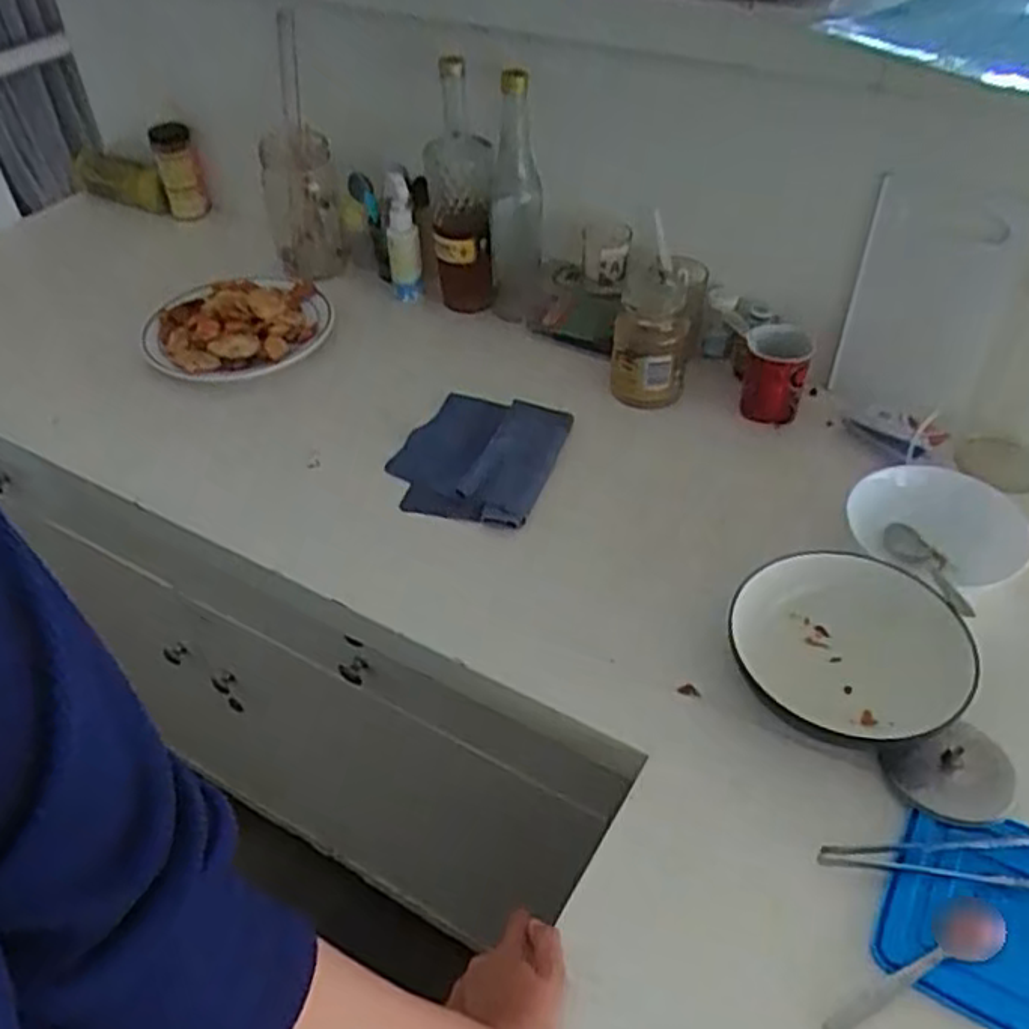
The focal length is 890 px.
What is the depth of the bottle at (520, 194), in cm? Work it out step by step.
Edges: (517, 66), (515, 321)
Actual span ≈ 27.7 cm
Span in the image = √((517 − 515)² + (321 − 66)²) = 255 px
Distance from the camera = focal length × actual span ÷ span in the image = 890 × 27.7 ÷ 255 = 96.7 cm
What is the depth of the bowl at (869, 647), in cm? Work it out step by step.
Edges: (730, 649), (978, 649)
Actual span ≈ 18.8 cm
Span in the image = 978 − 730 = 248 px
Distance from the camera = focal length × actual span ÷ span in the image = 890 × 18.8 ÷ 248 = 67.5 cm
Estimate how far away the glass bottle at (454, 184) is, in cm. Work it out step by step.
Edges: (459, 56), (457, 312)
Actual span ≈ 28.0 cm
Span in the image = √((459 − 457)² + (312 − 56)²) = 256 px
Distance from the camera = focal length × actual span ÷ span in the image = 890 × 28.0 ÷ 256 = 97.3 cm
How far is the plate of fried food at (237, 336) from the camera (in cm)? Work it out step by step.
Edges: (141, 337), (334, 321)
Actual span ≈ 22.1 cm
Span in the image = √((334 − 141)² + (337 − 321)²) = 194 px
Distance from the camera = focal length × actual span ÷ span in the image = 890 × 22.1 ÷ 194 = 101.4 cm
